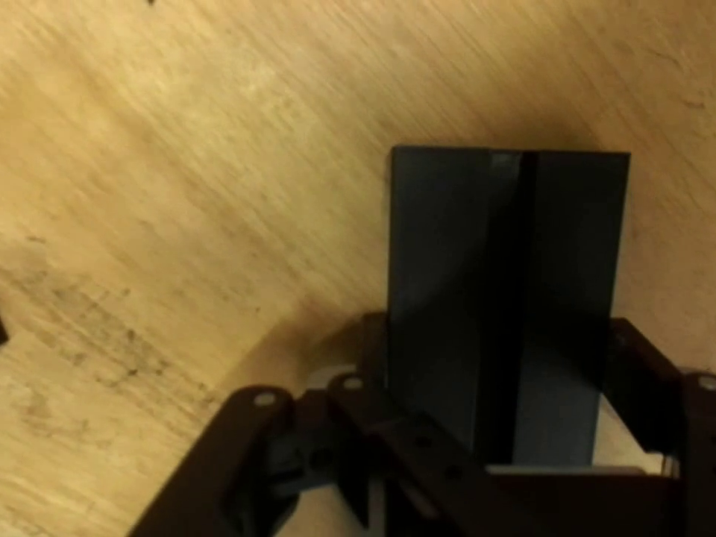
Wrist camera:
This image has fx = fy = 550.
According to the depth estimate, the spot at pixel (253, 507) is 96 millimeters from the camera.
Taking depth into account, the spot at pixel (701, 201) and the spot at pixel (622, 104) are 40 millimeters apart.
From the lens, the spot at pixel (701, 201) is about 160 millimeters away.
